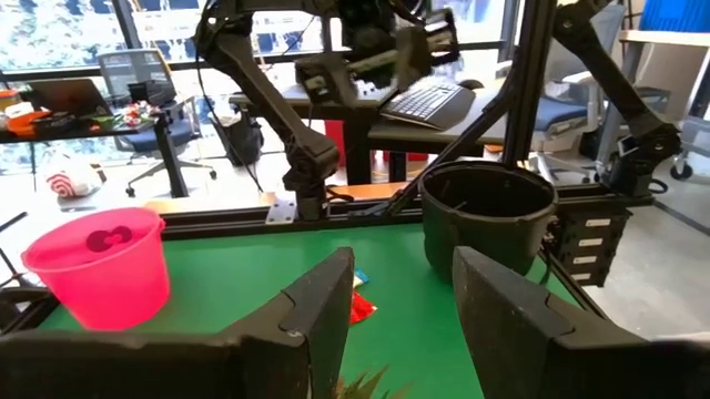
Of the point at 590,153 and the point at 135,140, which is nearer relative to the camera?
the point at 135,140

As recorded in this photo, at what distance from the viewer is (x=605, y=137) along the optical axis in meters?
2.501

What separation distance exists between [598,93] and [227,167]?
2814mm

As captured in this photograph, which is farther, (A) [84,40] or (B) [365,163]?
(A) [84,40]

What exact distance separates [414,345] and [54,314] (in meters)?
0.490

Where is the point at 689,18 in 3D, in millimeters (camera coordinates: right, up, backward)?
(1595, 891, -1718)

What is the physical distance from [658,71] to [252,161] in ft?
10.402

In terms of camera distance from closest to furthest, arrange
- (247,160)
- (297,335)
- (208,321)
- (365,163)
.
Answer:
(297,335), (208,321), (365,163), (247,160)

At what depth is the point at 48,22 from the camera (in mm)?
2712

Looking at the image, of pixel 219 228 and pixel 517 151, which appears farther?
pixel 219 228

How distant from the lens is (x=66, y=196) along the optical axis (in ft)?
9.214

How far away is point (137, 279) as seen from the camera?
44.3 centimetres

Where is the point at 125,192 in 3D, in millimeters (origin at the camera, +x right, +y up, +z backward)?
(-1823, 85, -2791)

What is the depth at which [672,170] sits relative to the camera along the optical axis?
2615 mm

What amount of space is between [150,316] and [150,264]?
78 millimetres

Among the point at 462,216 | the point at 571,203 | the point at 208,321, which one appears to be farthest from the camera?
the point at 571,203

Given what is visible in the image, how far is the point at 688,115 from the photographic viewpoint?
2.492 m

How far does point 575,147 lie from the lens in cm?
284.9

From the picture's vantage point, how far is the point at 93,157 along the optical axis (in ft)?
10.176

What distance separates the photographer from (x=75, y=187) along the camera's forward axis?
277.4 cm

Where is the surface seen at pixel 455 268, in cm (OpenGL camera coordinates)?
(2.7, -1.8, -10.0)

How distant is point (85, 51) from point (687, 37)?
12.901 ft

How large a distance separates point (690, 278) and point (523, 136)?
1.757 m
